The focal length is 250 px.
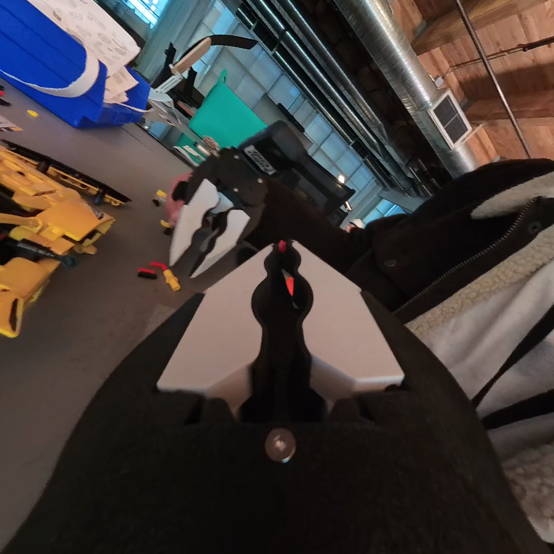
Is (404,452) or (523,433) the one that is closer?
(404,452)

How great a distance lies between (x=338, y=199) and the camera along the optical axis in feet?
4.146

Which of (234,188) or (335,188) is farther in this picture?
(335,188)

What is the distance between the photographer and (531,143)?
3154mm

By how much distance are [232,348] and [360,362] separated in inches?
1.42

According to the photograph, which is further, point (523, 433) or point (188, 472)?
point (523, 433)

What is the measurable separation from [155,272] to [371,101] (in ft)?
19.437

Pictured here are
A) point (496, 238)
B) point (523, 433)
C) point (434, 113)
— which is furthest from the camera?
point (434, 113)

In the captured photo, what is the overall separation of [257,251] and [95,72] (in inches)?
12.95

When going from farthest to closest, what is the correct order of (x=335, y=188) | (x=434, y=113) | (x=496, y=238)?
(x=434, y=113) → (x=335, y=188) → (x=496, y=238)

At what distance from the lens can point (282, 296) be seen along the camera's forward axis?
0.392 meters

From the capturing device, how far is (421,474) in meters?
0.046

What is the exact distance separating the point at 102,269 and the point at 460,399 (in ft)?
0.830

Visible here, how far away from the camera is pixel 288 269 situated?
0.442ft

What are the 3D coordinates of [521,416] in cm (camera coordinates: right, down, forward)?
(17.6, 10.0, 18.0)

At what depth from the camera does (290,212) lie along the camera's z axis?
412mm

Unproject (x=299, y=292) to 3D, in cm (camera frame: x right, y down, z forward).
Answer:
(1.0, 0.6, 10.6)

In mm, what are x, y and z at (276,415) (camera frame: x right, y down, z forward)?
(0, 109, 206)

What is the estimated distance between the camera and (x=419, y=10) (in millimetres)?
3067

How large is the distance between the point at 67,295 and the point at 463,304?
0.337 m

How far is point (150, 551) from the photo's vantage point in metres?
0.040

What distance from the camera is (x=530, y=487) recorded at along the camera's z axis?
14.0 centimetres

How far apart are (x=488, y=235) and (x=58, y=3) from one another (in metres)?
0.693
